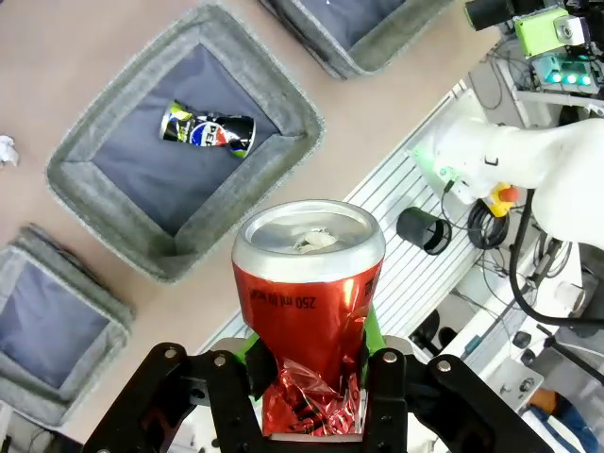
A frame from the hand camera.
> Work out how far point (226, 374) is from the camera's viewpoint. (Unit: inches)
Around 3.9 in.
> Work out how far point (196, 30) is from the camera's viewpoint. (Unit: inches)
Around 14.3 in.
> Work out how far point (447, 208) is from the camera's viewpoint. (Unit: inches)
Around 29.0 in.
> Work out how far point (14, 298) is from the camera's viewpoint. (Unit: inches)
Around 14.6 in.
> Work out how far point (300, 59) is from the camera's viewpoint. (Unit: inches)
Around 17.0 in.
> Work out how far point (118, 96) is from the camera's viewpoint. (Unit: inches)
Around 13.9 in.
